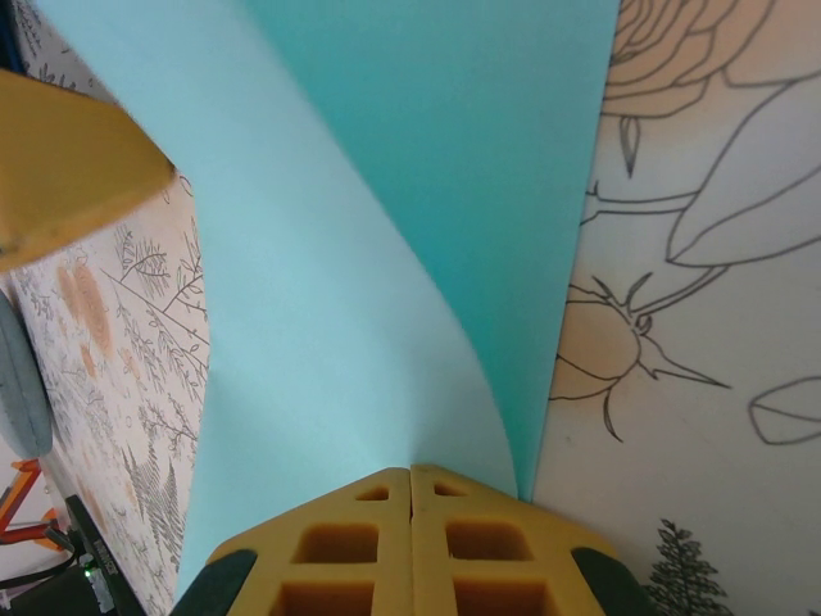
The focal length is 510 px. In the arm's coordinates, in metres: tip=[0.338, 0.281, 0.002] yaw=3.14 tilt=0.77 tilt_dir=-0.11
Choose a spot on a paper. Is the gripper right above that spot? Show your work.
Paper: at (347, 294)
Going straight down, the gripper lands at: (414, 491)
Gap right in the picture ≈ -0.014 m
Gap up in the picture ≈ 0.036 m
Picture right, in the arm's axes = (cos(yaw), sin(yaw)) = (cos(3.14), sin(3.14)) = (-1.000, 0.002)
Picture up, in the arm's axes = (-sin(yaw), cos(yaw)) = (-0.002, -1.000)
Move = gap right · picture right + gap up · picture up = -0.014 · (-1.000, 0.002) + 0.036 · (-0.002, -1.000) = (0.014, -0.036) m
New position = tip + move = (0.338, 0.281) + (0.014, -0.036) = (0.352, 0.245) m
Distance to move = √(0.014² + (-0.036)²) = 0.039 m
Lined up (within 0.02 m)? 0.039 ≥ 0.02, so no
